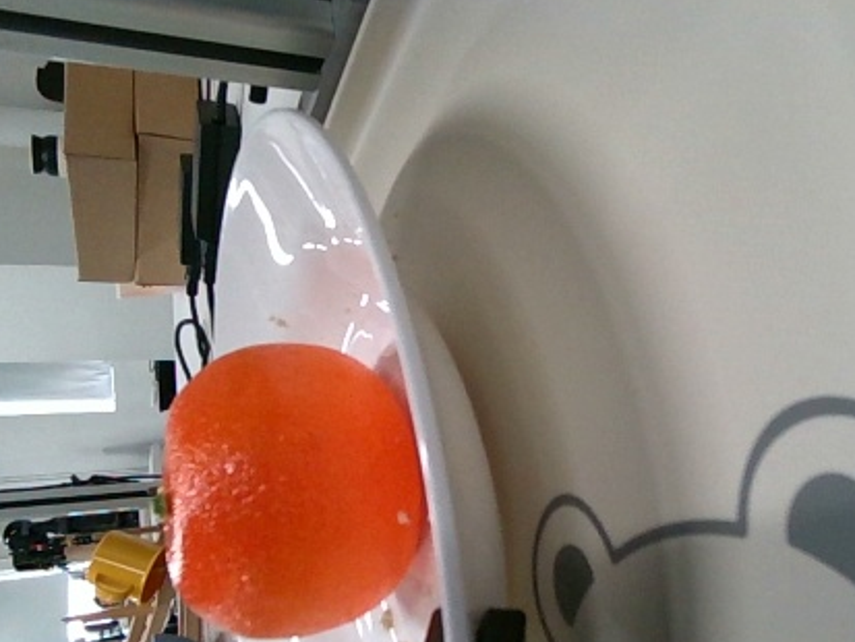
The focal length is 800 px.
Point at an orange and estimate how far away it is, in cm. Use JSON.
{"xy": [292, 487], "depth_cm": 17.6}
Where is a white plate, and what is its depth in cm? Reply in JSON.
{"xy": [307, 276], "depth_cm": 25.1}
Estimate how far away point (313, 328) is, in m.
0.263
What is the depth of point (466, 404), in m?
0.158
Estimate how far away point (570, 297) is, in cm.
15.8
